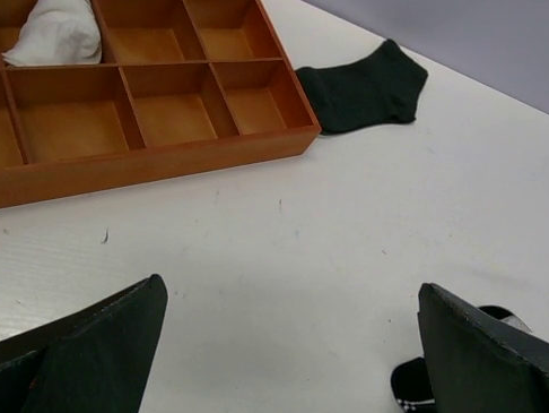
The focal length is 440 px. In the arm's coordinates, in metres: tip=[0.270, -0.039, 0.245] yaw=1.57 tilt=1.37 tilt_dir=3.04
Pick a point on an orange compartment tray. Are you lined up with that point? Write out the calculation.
Orange compartment tray: pixel (192, 91)
Where the gripper would land if lowered vertically: (166, 384)
Error right in the image: about -0.019 m (measured parallel to the ground, though from here the point appears right of the landing spot)
Error up in the image: about 0.280 m
Image right, in the arm's axes = (cos(yaw), sin(yaw)) = (cos(1.57), sin(1.57)) = (0.001, 1.000)
Image up, in the arm's axes = (-sin(yaw), cos(yaw)) = (-1.000, 0.001)
Move = error right * image right + error up * image up = -0.019 * (0.001, 1.000) + 0.280 * (-1.000, 0.001) = (-0.280, -0.019) m
New position = tip + move = (0.270, -0.039) + (-0.280, -0.019) = (-0.010, -0.058) m
Distance to move = sqrt((-0.280)^2 + (-0.019)^2) = 0.281 m
Lined up (within 0.02 m)? 0.281 >= 0.02, so no
